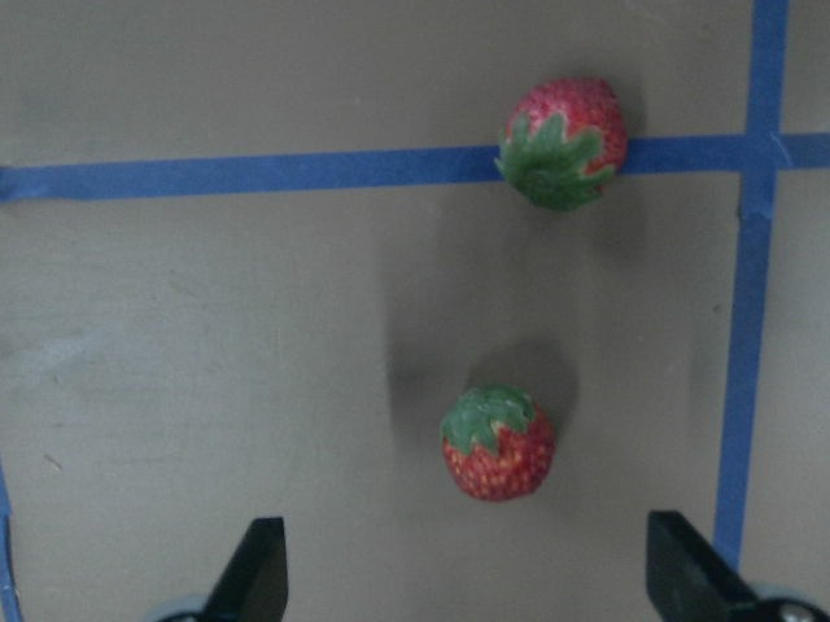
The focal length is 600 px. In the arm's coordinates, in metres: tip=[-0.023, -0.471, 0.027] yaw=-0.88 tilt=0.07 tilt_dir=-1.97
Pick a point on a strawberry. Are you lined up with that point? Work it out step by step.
Strawberry: pixel (563, 143)
Where the gripper would land: (452, 475)
Gap right in the image: about 0.025 m
Gap up in the image: about 0.099 m
Image right, in the arm's axes = (cos(yaw), sin(yaw)) = (cos(-0.88), sin(-0.88)) = (0.637, -0.771)
Image up, in the arm's axes = (-sin(yaw), cos(yaw)) = (0.771, 0.637)
Move = gap right * image right + gap up * image up = 0.025 * (0.637, -0.771) + 0.099 * (0.771, 0.637) = (0.092, 0.044) m
Target = tip + move = (-0.023, -0.471) + (0.092, 0.044) = (0.069, -0.427) m
Length of the move = sqrt(0.092^2 + 0.044^2) = 0.102 m
Lined up (within 0.02 m)? 0.102 >= 0.02, so no
